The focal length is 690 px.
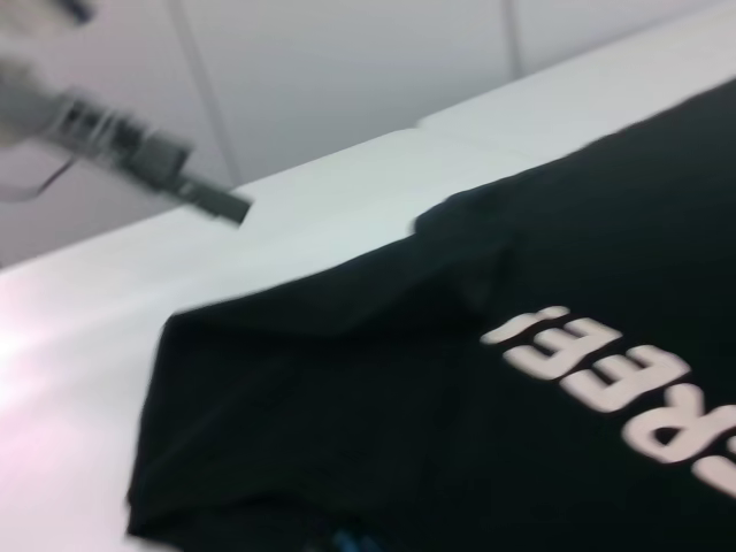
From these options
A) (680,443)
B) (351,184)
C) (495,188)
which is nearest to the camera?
(680,443)

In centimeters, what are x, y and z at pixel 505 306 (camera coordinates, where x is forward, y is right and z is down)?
(42.6, 8.0, 1.7)

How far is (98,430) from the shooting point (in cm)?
40.0

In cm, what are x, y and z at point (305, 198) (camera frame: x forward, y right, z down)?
(68.0, -6.7, -7.8)

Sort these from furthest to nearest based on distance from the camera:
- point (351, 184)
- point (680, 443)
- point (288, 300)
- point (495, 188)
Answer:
point (351, 184), point (495, 188), point (288, 300), point (680, 443)

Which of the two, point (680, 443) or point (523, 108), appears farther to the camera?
point (523, 108)

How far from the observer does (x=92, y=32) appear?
757 mm

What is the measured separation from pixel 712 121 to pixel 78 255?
1.934 feet

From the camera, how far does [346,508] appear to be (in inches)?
11.83

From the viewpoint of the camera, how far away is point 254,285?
52.9cm

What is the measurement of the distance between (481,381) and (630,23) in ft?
2.52

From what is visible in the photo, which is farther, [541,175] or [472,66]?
[472,66]

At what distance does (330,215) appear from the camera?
24.60 inches

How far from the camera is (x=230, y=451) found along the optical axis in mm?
353

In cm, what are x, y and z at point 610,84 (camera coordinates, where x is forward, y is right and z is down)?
(79.0, 26.5, -21.8)

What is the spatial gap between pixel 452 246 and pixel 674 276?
149 mm

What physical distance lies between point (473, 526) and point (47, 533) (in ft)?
0.66

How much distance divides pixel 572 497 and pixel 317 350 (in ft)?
0.61

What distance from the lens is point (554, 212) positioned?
52.2cm

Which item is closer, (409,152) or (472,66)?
(409,152)

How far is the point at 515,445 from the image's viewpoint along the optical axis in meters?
0.32

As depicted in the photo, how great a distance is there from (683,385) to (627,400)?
0.03m

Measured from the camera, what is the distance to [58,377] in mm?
464
